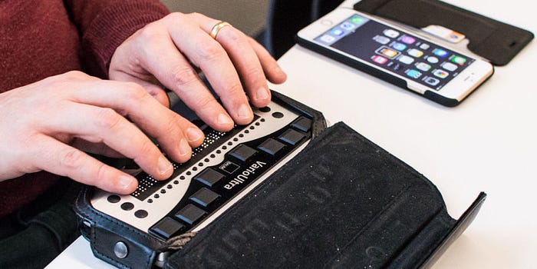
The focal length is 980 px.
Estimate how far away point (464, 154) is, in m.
0.593
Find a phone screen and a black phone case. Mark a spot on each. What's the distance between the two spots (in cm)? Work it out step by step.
Phone screen: at (395, 51), depth ≈ 65.5 cm
Black phone case: at (379, 72), depth ≈ 64.4 cm
Gap across the image ≈ 1.9 cm
Depth gap = 65.5 - 64.4 = 1.1 cm
Total distance = sqrt(gap across the image^2 + depth gap^2) = sqrt(1.9^2 + 1.1^2) = 2.2 cm
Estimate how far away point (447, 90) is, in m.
0.628
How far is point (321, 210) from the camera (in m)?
0.516
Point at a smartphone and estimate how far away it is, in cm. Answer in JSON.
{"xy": [396, 55], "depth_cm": 65.3}
